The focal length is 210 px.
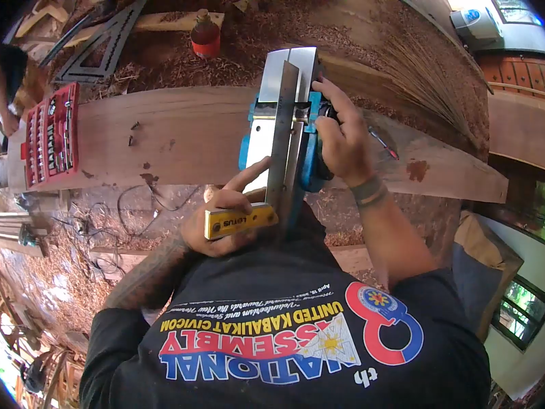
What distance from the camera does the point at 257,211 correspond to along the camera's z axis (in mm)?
302

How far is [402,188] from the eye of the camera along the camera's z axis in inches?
22.92

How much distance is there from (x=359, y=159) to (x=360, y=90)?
0.453m

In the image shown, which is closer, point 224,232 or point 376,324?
point 376,324

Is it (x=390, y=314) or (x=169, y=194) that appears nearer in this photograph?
(x=390, y=314)

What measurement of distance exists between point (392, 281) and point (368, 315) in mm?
185

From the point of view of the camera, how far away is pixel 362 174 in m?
0.280

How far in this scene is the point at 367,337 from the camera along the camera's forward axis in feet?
0.497

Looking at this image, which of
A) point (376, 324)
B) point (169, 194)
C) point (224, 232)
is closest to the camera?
point (376, 324)

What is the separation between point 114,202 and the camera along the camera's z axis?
1.209 m

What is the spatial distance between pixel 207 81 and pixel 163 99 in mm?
142

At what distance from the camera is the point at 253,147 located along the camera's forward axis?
0.366 m

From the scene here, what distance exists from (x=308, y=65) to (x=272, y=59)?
0.078 metres

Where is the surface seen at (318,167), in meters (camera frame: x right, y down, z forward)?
(0.074, -0.060, 0.333)

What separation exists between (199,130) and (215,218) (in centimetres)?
26.2

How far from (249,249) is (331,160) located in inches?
6.64

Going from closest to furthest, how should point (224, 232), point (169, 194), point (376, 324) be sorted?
point (376, 324)
point (224, 232)
point (169, 194)

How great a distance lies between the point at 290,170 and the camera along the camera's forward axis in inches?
12.86

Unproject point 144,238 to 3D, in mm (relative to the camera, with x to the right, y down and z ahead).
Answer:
(-930, 238, 1308)

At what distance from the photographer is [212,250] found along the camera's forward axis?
0.292m

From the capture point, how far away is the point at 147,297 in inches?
11.37

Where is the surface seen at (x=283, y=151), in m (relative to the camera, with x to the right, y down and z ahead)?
(0.017, -0.081, 0.317)
